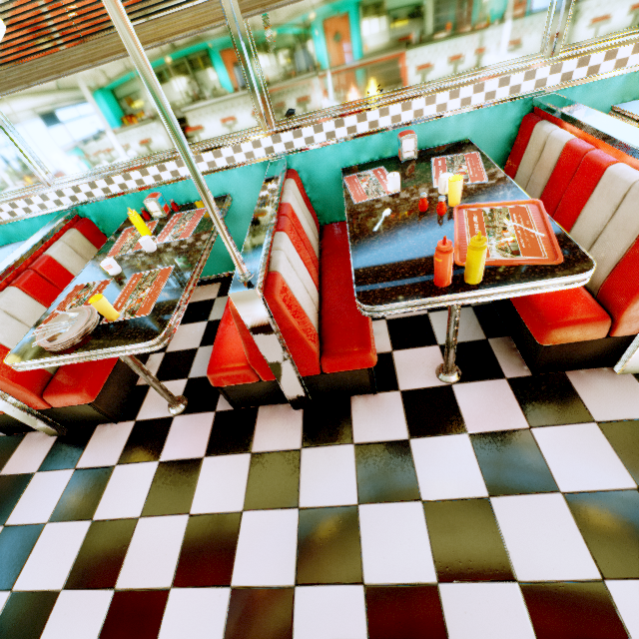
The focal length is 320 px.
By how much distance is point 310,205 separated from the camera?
278 cm

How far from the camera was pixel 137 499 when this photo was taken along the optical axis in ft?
6.63

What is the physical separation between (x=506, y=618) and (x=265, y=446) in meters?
1.42

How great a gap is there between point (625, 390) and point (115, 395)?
3.41m

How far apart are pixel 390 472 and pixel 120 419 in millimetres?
2080

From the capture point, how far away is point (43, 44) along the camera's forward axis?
2.09 metres

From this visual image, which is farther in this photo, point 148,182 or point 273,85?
point 148,182

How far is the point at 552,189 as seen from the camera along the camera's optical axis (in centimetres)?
207

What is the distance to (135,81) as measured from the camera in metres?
2.28

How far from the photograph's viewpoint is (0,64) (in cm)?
217

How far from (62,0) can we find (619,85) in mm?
3700

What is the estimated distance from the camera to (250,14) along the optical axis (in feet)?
6.50

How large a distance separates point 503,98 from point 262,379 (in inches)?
103

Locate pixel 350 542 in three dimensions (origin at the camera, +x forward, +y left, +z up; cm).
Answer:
(162, -16, -113)

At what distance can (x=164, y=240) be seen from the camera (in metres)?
2.44

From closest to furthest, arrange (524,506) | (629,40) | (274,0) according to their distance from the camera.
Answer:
(524,506)
(274,0)
(629,40)

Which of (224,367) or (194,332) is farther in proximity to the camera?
(194,332)

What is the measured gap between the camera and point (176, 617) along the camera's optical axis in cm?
156

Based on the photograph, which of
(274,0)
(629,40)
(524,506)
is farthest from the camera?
(629,40)

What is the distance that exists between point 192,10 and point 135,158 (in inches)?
45.2

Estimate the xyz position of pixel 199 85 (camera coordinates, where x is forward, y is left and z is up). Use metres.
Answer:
(2.29, 0.86, 1.68)

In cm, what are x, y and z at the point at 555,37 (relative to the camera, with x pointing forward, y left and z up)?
(208, -154, 184)

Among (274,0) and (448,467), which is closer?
(448,467)
